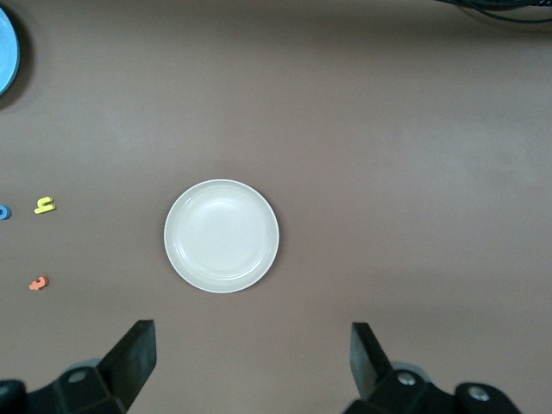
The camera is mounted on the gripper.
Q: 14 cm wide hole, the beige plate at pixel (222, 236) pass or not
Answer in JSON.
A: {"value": false}
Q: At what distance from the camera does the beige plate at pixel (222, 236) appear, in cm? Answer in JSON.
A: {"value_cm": 60.0}
